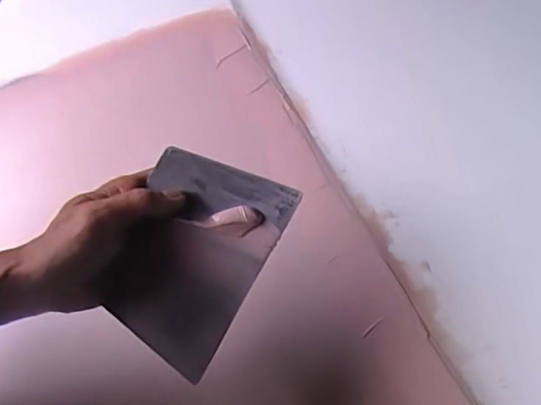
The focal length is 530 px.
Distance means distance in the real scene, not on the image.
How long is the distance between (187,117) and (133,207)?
0.281 m

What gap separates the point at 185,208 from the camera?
13.76 inches

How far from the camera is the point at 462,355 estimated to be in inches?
16.50

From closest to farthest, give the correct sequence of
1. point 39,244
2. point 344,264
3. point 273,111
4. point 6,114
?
point 39,244 < point 344,264 < point 273,111 < point 6,114

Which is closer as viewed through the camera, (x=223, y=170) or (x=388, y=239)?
(x=223, y=170)

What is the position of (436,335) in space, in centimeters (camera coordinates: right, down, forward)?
(13.3, 10.7, 42.6)

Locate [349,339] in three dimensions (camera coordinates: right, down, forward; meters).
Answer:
(0.064, 0.111, 0.430)

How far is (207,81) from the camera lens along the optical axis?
1.985ft

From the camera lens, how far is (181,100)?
2.000 ft

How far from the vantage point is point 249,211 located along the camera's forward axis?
352 mm

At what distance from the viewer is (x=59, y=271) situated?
0.329m

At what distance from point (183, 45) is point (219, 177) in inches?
12.13

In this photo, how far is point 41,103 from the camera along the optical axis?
0.638 metres

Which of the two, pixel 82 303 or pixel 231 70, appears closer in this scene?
pixel 82 303

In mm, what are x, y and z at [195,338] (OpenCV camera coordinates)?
(-50, 90, 351)

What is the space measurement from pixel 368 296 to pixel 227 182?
17.2 centimetres

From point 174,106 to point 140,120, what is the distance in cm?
4.2

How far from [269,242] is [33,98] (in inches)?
17.24

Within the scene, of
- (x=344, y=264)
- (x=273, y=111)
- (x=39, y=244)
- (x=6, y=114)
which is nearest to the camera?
(x=39, y=244)

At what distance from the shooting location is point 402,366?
415 mm

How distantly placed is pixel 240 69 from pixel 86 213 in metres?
0.349

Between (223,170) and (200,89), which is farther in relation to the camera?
(200,89)

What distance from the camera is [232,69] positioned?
2.021 feet
